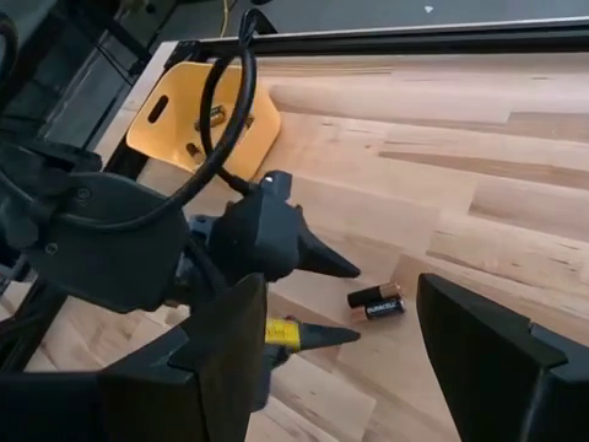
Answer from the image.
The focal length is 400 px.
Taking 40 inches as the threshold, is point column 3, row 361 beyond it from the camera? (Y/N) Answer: N.
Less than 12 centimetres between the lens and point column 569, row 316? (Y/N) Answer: N.
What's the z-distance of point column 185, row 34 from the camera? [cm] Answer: 274.6 centimetres.
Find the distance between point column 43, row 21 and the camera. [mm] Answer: 883 millimetres.
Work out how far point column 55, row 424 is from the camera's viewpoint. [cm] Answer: 3.8 centimetres.
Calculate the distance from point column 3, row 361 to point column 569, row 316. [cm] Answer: 73.0 centimetres.
